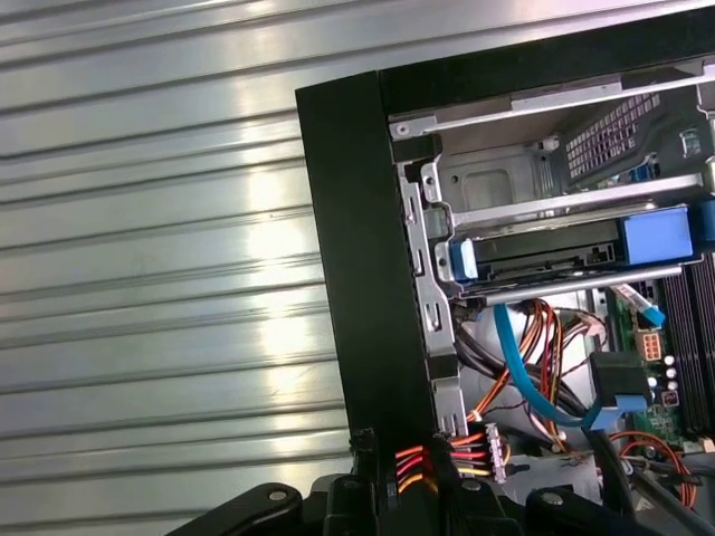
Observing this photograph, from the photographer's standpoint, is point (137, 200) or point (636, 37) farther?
point (137, 200)

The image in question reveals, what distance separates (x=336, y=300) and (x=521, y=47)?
0.413 ft

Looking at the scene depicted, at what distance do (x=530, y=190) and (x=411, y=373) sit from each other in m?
0.223

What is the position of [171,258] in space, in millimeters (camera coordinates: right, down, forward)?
(-156, -13, 369)

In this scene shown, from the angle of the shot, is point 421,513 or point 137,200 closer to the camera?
point 421,513

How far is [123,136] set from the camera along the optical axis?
1.218ft

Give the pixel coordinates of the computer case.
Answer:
[355,280]

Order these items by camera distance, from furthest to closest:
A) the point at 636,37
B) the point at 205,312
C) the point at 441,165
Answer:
the point at 205,312 > the point at 441,165 > the point at 636,37

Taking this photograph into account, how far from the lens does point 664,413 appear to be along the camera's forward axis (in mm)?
322

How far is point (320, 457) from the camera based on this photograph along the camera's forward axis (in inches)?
14.25

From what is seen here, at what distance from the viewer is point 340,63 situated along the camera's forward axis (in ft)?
1.171

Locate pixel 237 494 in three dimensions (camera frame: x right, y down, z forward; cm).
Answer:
(-10.0, 18.4, 36.6)

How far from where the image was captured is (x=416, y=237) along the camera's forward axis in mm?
185

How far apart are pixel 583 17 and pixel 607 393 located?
333 mm

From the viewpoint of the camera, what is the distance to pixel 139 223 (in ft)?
1.216

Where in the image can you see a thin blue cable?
(516, 370)

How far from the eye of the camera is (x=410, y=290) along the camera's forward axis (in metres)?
0.181

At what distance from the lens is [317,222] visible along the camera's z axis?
18.4cm

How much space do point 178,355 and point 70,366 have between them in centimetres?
9.7
